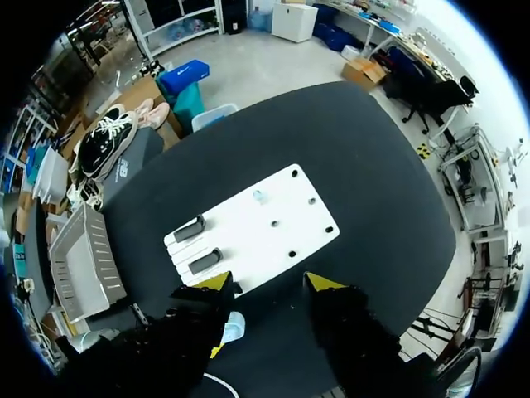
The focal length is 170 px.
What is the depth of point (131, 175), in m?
0.456
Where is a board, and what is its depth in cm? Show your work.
Position in the image: (265, 229)
Endpoints: (228, 199), (273, 277)
Apparent size = √((273 − 228)² + (277 − 199)²) = 90 px
Actual size ≈ 16.0 cm
Distance = focal length × actual size ÷ apparent size = 170 × 16.0 ÷ 90 = 30.2 cm
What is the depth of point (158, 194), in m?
0.316
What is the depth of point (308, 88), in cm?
39.0
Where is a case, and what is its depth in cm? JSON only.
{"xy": [235, 325], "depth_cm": 14.4}
